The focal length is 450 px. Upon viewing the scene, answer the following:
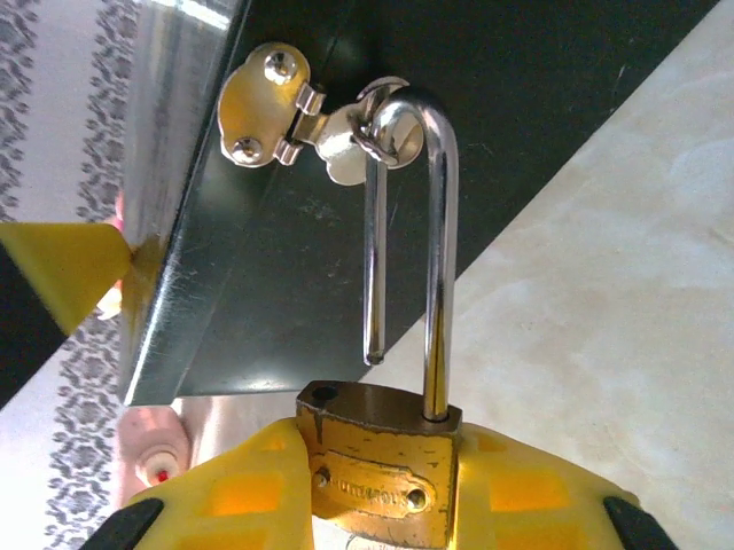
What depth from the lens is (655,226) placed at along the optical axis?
9.5 cm

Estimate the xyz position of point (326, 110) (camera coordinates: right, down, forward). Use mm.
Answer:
(-7, -31, 82)

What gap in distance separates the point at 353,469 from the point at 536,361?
2.37 inches

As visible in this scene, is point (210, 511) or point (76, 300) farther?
point (76, 300)

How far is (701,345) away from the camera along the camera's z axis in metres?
0.086

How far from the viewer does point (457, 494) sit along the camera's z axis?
0.067 m

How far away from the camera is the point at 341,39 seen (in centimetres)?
7.4

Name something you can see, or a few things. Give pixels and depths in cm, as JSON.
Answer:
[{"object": "box", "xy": [286, 285], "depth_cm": 12.3}, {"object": "silver clasp", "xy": [274, 109], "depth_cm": 7.8}]

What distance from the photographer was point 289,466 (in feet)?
0.240

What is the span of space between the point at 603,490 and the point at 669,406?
36 mm

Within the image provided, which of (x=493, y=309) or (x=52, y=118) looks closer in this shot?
(x=493, y=309)

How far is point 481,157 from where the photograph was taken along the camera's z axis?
0.345ft

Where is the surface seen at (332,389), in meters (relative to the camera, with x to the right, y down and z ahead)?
(-0.007, 0.023, 0.094)

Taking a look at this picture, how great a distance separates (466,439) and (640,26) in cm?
8.7

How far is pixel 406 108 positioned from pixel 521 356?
7.7 centimetres

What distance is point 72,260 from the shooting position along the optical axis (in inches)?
5.15

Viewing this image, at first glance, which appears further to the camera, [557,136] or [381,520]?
[557,136]

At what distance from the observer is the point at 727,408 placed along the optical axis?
0.269 feet
